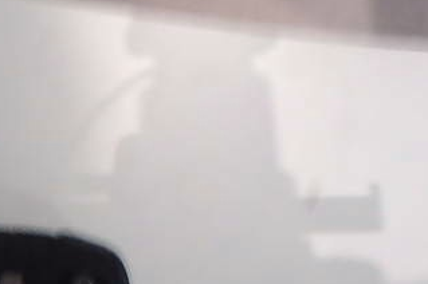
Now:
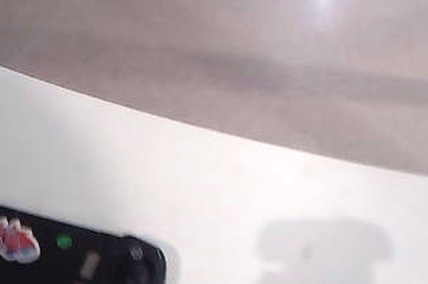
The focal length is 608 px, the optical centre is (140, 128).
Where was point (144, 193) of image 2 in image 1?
[70, 136]
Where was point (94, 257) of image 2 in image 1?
[13, 283]
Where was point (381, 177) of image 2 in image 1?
[388, 58]
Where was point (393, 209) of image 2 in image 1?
[412, 105]
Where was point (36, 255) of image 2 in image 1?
out of view
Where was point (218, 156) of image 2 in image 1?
[166, 57]
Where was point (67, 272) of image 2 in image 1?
out of view
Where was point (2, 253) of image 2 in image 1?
out of view
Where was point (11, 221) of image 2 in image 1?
out of view
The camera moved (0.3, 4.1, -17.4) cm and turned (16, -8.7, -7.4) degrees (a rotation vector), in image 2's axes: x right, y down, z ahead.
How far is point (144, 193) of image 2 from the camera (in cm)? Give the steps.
Match in image 1: (70, 136)
Lens distortion: small
With the camera's turn undone = (70, 136) rotated by (-16, 8.7, 7.4) degrees = (150, 307)
Parallax in y = 307 - 193 = 114 px
Pixels from centre = 307 - 128 = 179 px
Depth = (focal length * move down - pixels from centre * move ahead) / parallax = (608 * 4.1 - 179 * (-17.4)) / 114 = (2492.8 - (-3114.6)) / 114 = 5607.4 / 114 = 49.2 cm
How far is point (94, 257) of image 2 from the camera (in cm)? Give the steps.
Match in image 1: (13, 283)
Lens distortion: small
With the camera's turn undone = (13, 283) rotated by (-16, 8.7, 7.4) degrees = (66, 462)
Parallax in y = 462 - 257 = 205 px
Pixels from centre = 462 - 128 = 334 px
Depth = (focal length * move down - pixels from centre * move ahead) / parallax = (608 * 4.1 - 334 * (-17.4)) / 205 = (2492.8 - (-5811.6)) / 205 = 8304.4 / 205 = 40.5 cm
